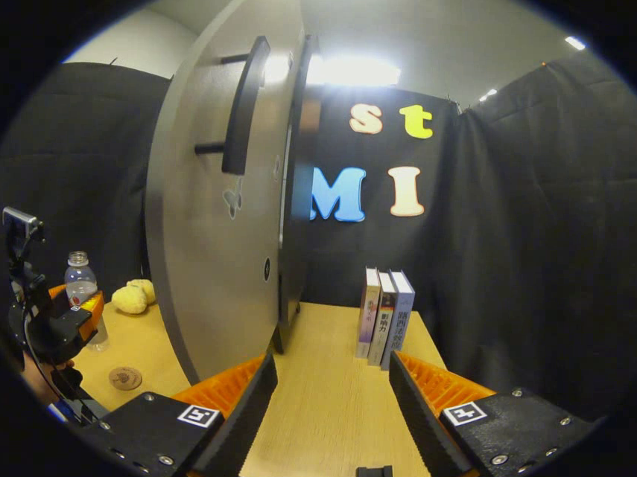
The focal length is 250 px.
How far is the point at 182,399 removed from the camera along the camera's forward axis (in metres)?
0.070

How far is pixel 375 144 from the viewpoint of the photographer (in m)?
1.127

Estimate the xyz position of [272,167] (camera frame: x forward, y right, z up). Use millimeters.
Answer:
(388, -80, 138)

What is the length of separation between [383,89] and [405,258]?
3.887 ft

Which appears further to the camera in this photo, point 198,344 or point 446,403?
point 198,344

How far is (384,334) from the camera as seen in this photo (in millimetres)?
476

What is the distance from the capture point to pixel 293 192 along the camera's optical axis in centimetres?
47.9

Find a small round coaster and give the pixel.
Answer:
(125, 378)

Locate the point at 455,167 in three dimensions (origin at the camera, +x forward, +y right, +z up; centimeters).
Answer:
(100.0, 67.5, 41.6)

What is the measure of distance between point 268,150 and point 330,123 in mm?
988

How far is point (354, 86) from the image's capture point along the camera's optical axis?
1.186m

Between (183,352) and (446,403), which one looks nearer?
(446,403)

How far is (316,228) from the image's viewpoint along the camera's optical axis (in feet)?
3.554

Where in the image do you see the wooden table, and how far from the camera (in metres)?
(331,393), 0.406 metres

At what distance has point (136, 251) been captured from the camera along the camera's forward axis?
37.12 inches

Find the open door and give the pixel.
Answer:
(211, 229)

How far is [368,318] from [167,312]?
46.5 centimetres

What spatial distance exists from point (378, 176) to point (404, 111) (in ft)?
1.837

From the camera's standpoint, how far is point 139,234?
95.6 cm

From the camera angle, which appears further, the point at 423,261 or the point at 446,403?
the point at 423,261

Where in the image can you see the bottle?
(80, 280)
